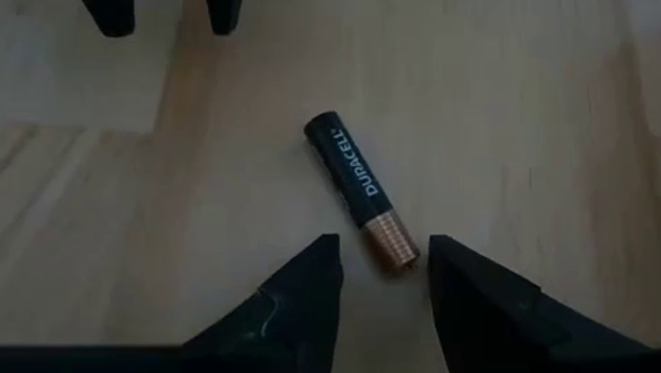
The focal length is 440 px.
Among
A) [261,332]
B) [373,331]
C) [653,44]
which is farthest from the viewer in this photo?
[653,44]

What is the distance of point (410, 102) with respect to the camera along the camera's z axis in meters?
0.12

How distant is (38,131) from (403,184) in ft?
0.32

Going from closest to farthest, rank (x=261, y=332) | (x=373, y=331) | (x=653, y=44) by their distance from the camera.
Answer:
(x=261, y=332), (x=373, y=331), (x=653, y=44)

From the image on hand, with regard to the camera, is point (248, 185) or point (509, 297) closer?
point (509, 297)

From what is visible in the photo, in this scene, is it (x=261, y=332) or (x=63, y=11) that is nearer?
(x=261, y=332)

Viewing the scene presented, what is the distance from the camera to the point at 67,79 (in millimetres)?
122

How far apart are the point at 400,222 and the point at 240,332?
0.06 m

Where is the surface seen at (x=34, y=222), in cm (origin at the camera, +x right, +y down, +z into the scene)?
(-7.3, 0.9, 11.0)

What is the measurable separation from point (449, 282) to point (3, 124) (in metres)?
0.12

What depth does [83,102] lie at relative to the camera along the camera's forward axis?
0.393ft

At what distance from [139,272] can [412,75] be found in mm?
87

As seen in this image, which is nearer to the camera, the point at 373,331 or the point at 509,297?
the point at 509,297

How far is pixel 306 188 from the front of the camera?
0.11 metres

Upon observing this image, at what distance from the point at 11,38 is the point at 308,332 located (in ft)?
0.41

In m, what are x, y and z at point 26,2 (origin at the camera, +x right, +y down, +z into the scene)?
(-0.090, -0.054, 0.130)

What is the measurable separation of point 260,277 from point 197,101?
50 millimetres

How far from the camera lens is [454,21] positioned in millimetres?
129

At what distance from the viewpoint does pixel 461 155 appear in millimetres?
116

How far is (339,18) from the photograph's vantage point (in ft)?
0.42

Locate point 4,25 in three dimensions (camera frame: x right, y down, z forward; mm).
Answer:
(-94, -47, 127)

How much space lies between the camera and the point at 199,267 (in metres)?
0.11

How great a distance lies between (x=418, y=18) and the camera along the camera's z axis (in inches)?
5.07
